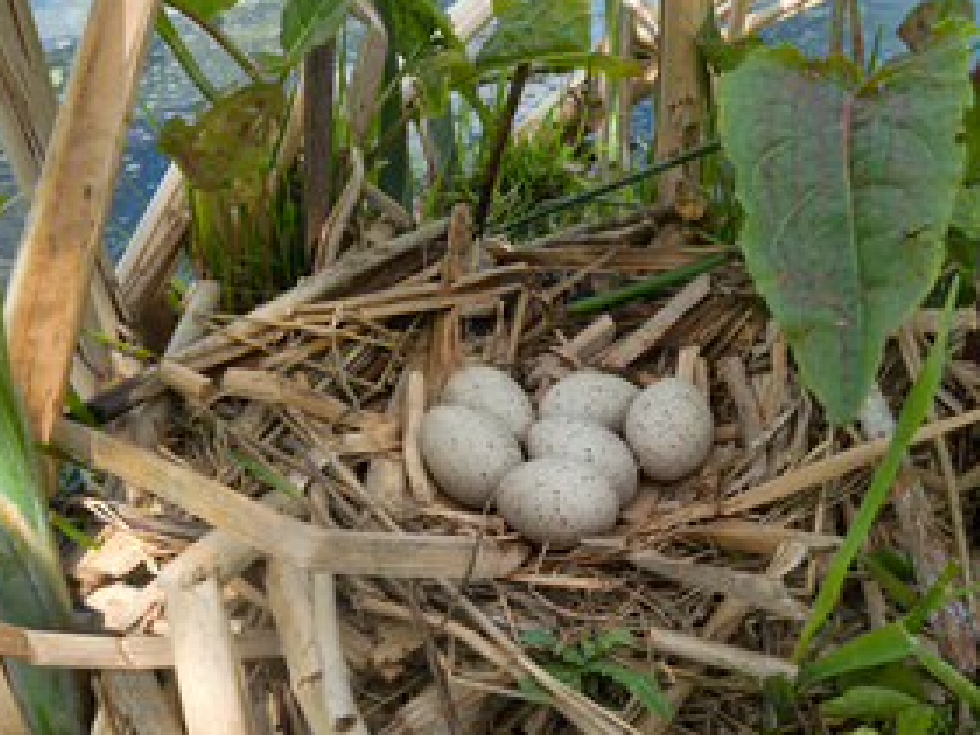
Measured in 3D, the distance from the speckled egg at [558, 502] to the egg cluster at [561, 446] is 4.8 cm.
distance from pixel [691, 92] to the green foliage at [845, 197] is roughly 18.7 cm
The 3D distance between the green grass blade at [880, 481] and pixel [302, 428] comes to 27.2 cm.
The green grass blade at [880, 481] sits 43.9 cm from the camera.
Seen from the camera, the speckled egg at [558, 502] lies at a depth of 60.5 cm.
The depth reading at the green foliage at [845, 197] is 49.5 cm.
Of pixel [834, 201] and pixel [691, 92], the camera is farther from pixel [691, 92].
